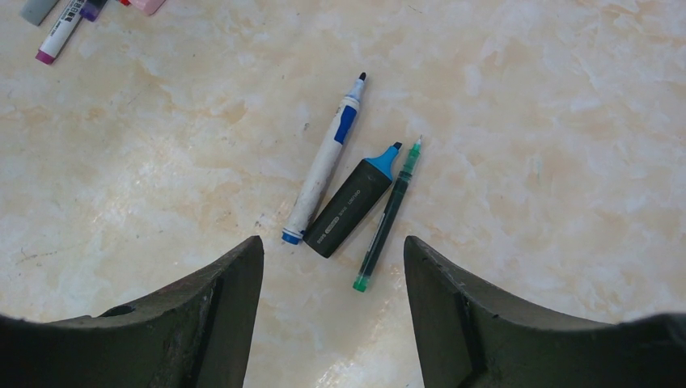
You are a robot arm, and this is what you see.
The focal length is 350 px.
How long is the black highlighter please (mm)? Roughly is fine.
99
how wide is the black highlighter, more than 43 mm? Return a boolean.
False
Compute the depth of the black highlighter in camera coordinates. Answer in mm. Roughly is fine.
250
Please determine how far apart the thin green pen located at (401, 185) and the white pen located at (311, 194) are. Answer in mm. Roughly is fine.
66
